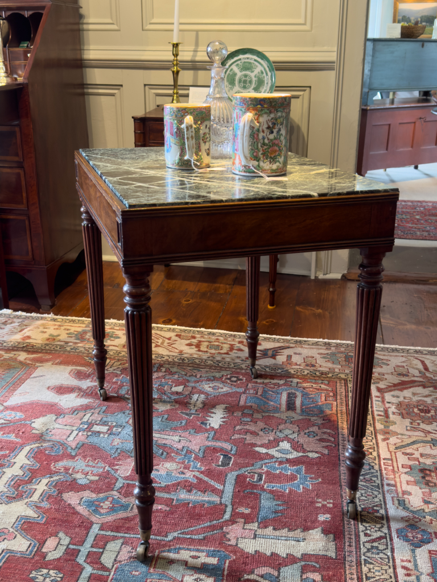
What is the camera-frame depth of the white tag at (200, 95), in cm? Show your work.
Edge pixels: (188, 92), (208, 92)
True span parallel to the image plane ~ 9.5 cm
Apparent span = 208 - 188 = 20 px
Focal length ~ 540 px
Distance = focal length * true span / apparent span = 540 * 9.5 / 20 = 256.5 cm
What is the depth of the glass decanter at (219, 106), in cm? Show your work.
Edge pixels: (212, 40), (223, 158)
True span parallel to the image plane ~ 31.9 cm
Apparent span = sqrt((223 - 212)**2 + (158 - 40)**2) = 119 px
Distance = focal length * true span / apparent span = 540 * 31.9 / 119 = 144.8 cm
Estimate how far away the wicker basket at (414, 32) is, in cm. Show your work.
Edge pixels: (400, 29), (424, 30)
True span parallel to the image plane ~ 27.9 cm
Apparent span = sqrt((424 - 400)**2 + (30 - 29)**2) = 24 px
Distance = focal length * true span / apparent span = 540 * 27.9 / 24 = 627.8 cm
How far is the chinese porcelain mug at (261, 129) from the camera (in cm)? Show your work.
Edge pixels: (257, 93), (257, 176)
True span parallel to the image plane ~ 18.6 cm
Apparent span = 176 - 93 = 83 px
Distance = focal length * true span / apparent span = 540 * 18.6 / 83 = 121.0 cm
